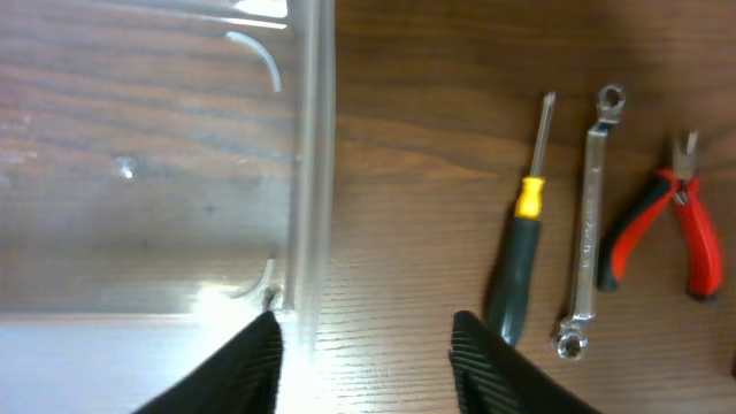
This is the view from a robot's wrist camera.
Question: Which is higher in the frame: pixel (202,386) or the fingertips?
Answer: The fingertips are higher in the frame.

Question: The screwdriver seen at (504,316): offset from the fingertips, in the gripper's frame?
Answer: Using the gripper's own axes, the move from the fingertips to the screwdriver seen at (504,316) is 7.8 centimeters right, 7.2 centimeters down and 9.3 centimeters forward.

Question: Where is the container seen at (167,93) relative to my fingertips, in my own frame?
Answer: 10.2 centimeters left, 4.4 centimeters up and 12.5 centimeters forward in the hand's frame.

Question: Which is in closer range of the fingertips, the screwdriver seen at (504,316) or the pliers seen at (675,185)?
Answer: The screwdriver is the closer one.

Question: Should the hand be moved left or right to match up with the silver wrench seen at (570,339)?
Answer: Going by the photo, right.

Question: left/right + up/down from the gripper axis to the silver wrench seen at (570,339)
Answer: The in-plane displacement from the gripper axis to the silver wrench seen at (570,339) amounts to 12.7 centimeters right and 10.0 centimeters down.

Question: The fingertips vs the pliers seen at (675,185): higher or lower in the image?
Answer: In the image, the fingertips appear lower than the pliers seen at (675,185).

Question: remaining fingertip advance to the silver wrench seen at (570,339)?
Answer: About 10.3 centimeters.

